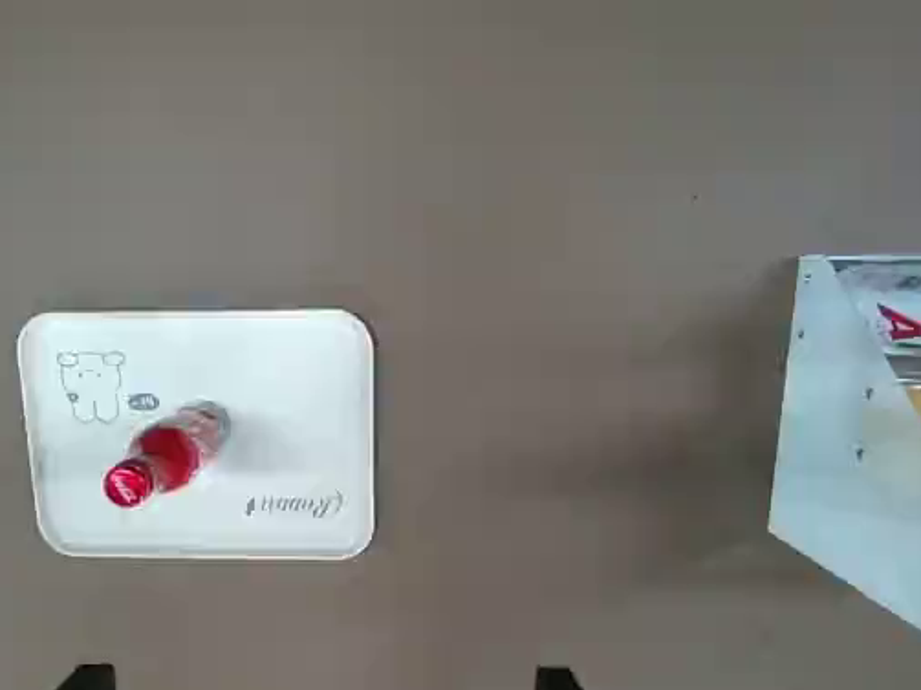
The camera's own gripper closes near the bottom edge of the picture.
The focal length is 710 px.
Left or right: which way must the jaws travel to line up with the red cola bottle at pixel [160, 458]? Left.
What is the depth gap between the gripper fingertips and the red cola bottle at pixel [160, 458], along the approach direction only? 32.8 cm.
